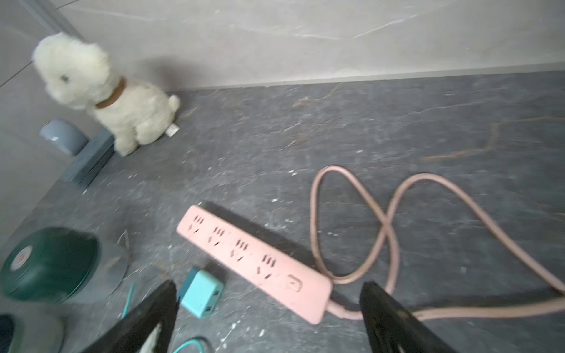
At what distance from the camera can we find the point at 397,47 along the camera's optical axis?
345mm

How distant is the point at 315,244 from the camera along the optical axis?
0.259 metres

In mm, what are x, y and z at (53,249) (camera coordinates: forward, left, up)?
(251, 277, -87)

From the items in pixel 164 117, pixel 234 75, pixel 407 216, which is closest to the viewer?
pixel 407 216

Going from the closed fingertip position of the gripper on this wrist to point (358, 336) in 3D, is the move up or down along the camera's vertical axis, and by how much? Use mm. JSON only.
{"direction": "down", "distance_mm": 104}

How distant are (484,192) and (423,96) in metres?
0.173

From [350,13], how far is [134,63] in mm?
569

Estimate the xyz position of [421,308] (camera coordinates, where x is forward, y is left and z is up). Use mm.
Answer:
(204, -155, -126)

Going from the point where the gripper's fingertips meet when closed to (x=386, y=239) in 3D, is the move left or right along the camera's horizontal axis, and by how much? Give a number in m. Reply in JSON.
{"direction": "right", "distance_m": 0.139}

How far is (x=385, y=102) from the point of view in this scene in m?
0.350

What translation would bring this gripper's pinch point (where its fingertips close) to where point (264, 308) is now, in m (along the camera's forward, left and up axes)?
(0.148, 0.010, -0.100)

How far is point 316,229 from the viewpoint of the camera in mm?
269

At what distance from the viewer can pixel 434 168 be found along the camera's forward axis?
269mm

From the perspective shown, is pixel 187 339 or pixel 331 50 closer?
pixel 187 339

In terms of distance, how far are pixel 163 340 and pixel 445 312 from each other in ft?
0.823

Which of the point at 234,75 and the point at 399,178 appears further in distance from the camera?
the point at 234,75

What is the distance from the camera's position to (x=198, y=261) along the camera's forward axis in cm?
29.9

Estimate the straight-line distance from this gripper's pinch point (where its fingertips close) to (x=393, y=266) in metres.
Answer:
0.191

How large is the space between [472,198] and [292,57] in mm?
370

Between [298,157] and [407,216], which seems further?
[298,157]

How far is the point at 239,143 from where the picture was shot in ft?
1.308

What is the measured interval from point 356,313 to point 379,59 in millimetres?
391

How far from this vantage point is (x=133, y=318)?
6.4 cm

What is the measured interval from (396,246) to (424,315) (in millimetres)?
63

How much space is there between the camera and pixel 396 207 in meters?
0.257

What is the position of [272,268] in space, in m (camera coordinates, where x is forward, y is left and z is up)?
(0.236, -0.001, -0.102)

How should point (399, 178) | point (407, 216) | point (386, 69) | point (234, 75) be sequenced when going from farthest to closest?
point (234, 75) > point (386, 69) > point (399, 178) > point (407, 216)
